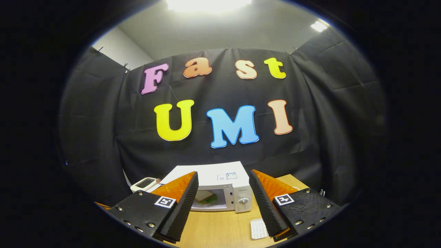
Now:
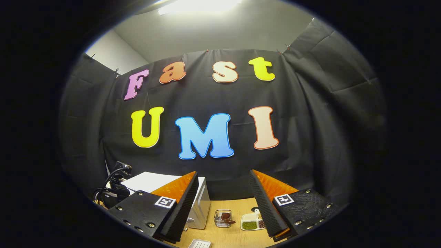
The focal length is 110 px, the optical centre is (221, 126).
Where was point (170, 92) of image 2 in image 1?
[197, 86]
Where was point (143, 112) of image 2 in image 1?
[169, 105]
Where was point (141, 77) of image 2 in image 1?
[160, 71]
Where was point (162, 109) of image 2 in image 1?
[192, 101]
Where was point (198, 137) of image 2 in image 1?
[229, 127]
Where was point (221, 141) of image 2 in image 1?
[249, 129]
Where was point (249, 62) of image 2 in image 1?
[264, 61]
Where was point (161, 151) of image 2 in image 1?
[192, 142]
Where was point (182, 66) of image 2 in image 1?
[206, 62]
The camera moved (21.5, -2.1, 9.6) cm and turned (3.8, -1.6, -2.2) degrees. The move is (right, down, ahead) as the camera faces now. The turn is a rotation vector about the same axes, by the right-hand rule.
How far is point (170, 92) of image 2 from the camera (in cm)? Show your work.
Same point in image 1: (197, 86)
Lens distortion: too large to triangulate
Estimated depth ~ 67.6 cm
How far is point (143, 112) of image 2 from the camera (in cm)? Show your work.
Same point in image 1: (169, 105)
Lens distortion: too large to triangulate
Estimated depth ~ 65.3 cm
